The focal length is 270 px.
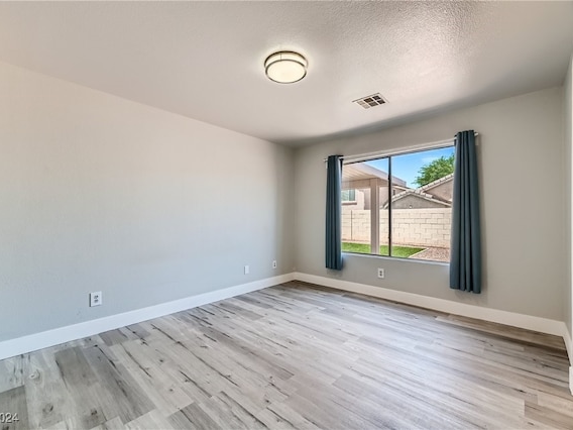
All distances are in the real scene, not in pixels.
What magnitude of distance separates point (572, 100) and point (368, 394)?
2398 millimetres

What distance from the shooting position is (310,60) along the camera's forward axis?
2.18 m

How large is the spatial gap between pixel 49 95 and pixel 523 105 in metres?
4.69

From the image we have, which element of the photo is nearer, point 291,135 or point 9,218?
point 9,218

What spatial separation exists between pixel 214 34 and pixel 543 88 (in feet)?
10.5

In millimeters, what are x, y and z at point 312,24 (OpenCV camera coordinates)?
(173, -1282, 1795)

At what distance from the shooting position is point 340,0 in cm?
159

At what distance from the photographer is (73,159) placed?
2.55 metres

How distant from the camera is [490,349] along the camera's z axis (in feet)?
7.67

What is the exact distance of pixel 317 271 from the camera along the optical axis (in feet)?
15.3

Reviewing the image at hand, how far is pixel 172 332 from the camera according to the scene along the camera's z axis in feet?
8.82

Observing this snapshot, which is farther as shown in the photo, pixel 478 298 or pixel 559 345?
pixel 478 298

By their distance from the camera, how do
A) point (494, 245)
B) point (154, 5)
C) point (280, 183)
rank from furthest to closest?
point (280, 183)
point (494, 245)
point (154, 5)

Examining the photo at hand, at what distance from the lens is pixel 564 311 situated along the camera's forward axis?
8.44 feet

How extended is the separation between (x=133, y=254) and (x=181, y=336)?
1063 mm

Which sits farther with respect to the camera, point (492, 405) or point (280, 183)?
point (280, 183)

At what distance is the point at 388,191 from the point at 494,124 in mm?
1421

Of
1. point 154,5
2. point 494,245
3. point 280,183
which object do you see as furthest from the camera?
point 280,183

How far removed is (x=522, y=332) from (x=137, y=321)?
402 cm

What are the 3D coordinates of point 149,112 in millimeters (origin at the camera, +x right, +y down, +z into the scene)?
(-1587, -1186, 3070)

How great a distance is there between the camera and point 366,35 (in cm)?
191

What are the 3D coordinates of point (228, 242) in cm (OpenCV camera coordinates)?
(-86, 41, 390)

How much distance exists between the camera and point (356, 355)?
2.24 m
